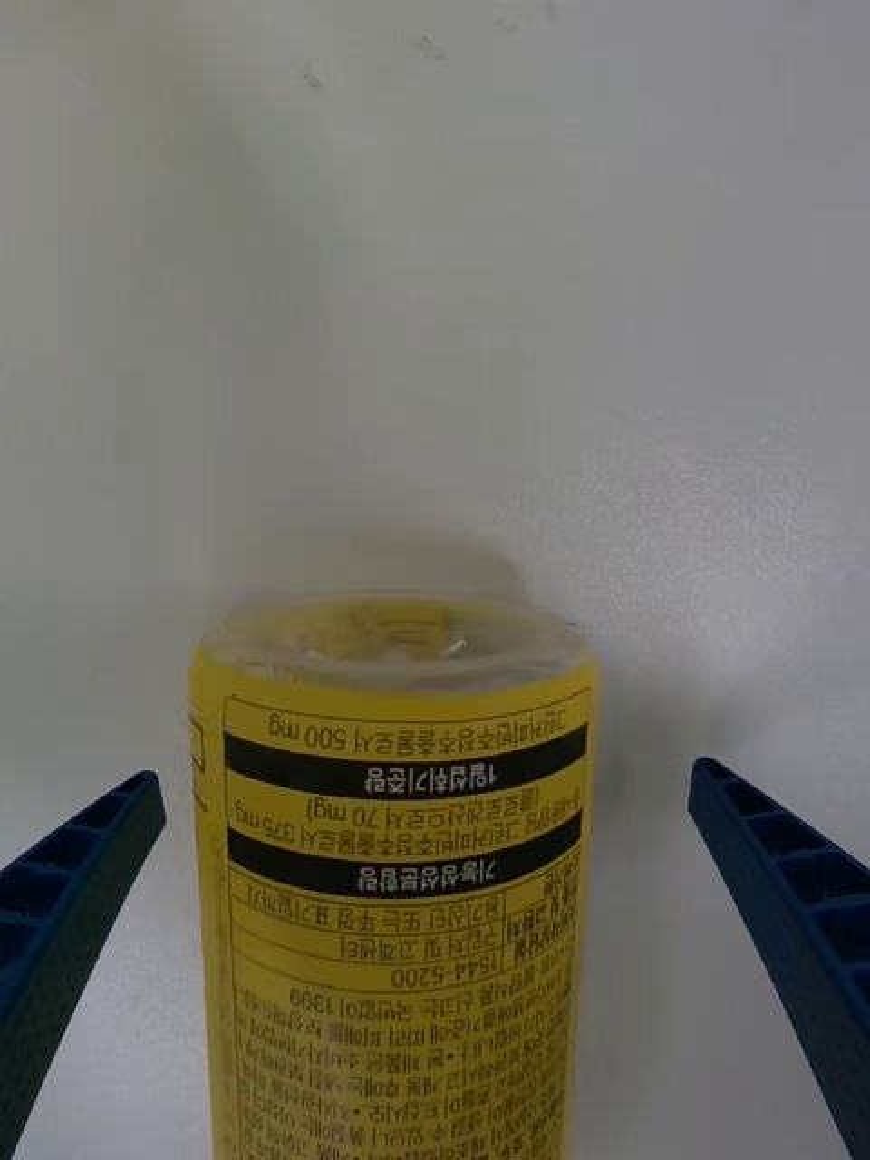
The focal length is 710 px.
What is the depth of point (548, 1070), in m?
0.105
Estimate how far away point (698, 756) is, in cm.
14.2
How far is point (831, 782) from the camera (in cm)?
14.1
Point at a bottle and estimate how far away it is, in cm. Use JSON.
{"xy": [396, 907], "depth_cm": 8.9}
